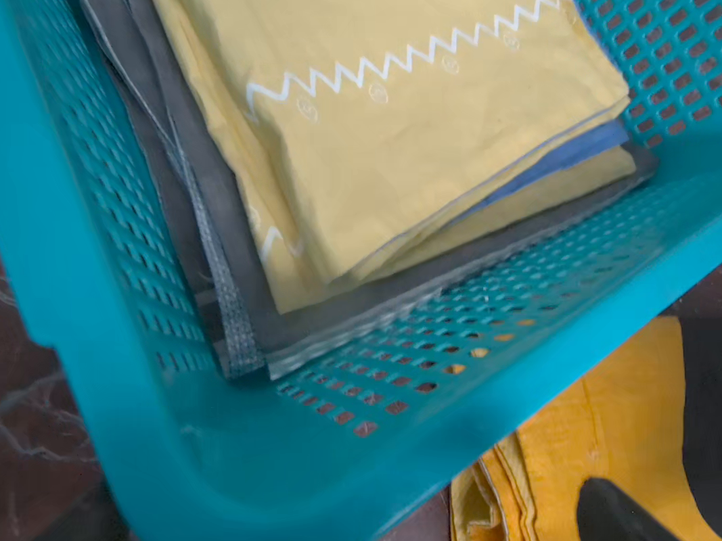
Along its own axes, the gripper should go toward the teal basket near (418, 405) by 1.7cm right and 0.2cm up.
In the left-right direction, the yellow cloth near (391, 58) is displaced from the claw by 1.9cm right.
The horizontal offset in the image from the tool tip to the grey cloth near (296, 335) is 2.1cm left.
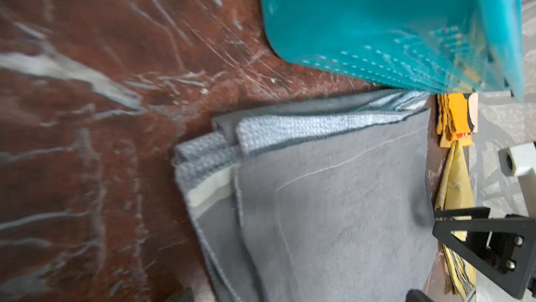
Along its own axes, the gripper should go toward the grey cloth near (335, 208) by 2.8cm right and 0.0cm up.
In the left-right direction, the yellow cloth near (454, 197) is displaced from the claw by 28.3cm right.
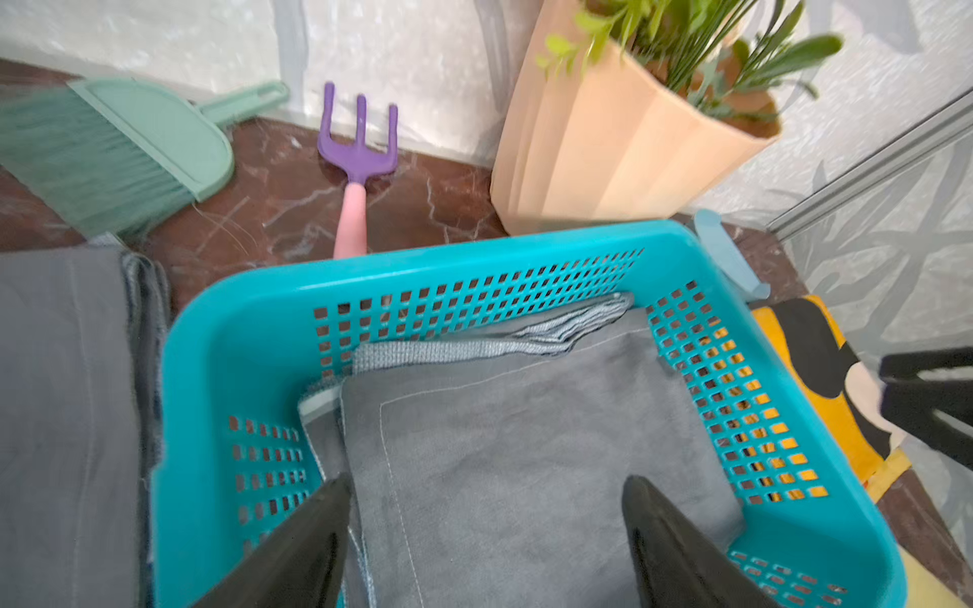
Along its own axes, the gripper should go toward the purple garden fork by 11.2cm left and 5.3cm up.
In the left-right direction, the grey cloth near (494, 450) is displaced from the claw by 0.7cm right.
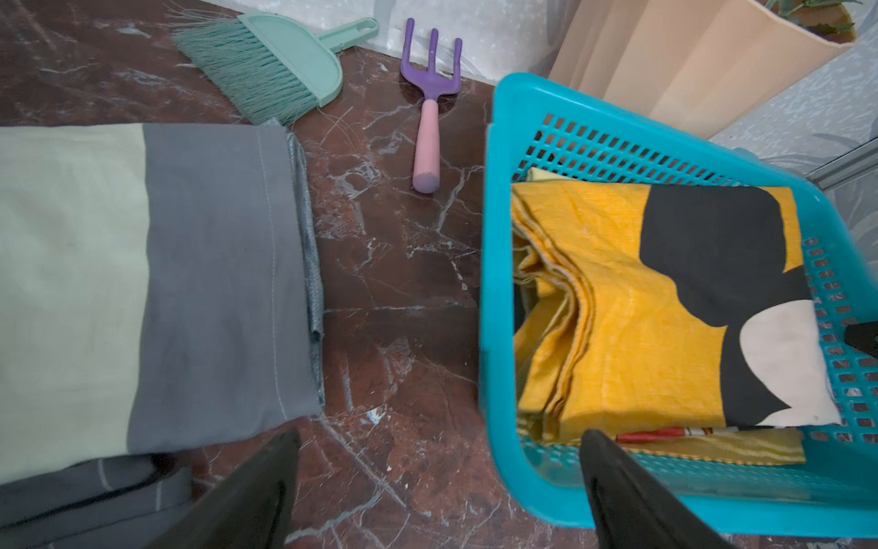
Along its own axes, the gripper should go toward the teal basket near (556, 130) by 9.7cm right and 7.2cm up.
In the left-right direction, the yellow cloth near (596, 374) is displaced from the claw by 10.8cm right.
